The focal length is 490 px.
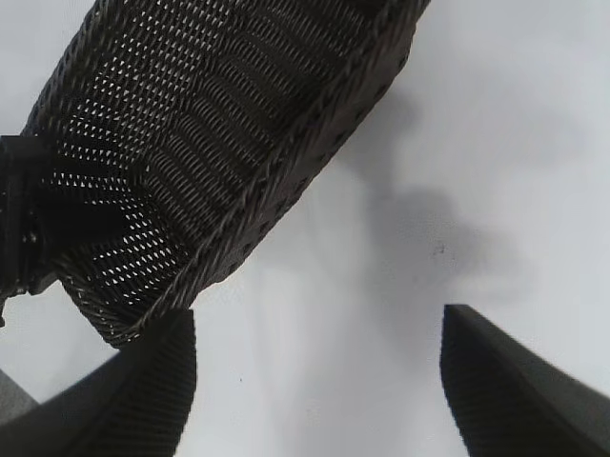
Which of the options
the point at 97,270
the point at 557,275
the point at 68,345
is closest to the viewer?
the point at 557,275

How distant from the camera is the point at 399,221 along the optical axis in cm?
31.3

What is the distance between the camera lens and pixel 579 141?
271 millimetres

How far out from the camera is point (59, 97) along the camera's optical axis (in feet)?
1.131

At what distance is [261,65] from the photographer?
358mm

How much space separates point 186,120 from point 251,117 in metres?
0.062

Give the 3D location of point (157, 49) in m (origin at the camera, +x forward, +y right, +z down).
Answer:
(0.359, -0.110, -0.124)

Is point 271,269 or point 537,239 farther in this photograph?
point 271,269

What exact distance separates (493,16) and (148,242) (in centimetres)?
28.1

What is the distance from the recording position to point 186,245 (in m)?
0.372

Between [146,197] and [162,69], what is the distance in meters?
0.101

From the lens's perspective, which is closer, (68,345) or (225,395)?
(225,395)

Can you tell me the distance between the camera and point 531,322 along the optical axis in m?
0.269

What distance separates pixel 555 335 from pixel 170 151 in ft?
0.976

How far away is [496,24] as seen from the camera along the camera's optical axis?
30.2 cm

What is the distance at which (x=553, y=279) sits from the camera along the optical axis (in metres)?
0.267

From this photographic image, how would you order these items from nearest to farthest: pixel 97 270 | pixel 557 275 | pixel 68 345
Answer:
1. pixel 557 275
2. pixel 97 270
3. pixel 68 345

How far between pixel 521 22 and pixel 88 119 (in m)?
0.302

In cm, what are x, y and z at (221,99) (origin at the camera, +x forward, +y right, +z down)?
(37.3, -6.6, -9.1)

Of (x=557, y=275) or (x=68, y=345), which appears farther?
(x=68, y=345)

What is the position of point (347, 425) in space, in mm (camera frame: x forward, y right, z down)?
(310, 25, 131)

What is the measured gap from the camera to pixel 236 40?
0.369 metres

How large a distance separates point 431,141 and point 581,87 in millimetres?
86
